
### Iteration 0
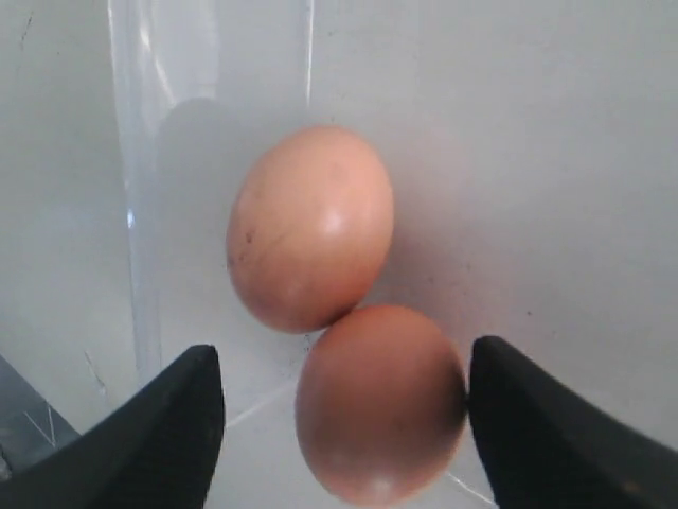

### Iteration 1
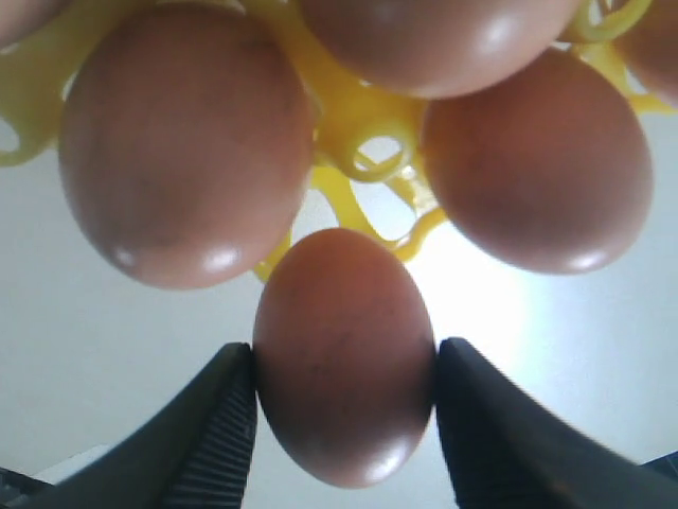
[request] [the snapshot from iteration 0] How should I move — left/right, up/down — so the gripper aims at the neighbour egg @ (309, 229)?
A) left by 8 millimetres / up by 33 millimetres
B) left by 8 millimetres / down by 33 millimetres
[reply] A) left by 8 millimetres / up by 33 millimetres
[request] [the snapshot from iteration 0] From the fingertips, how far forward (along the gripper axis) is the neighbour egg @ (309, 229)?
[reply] 11 millimetres
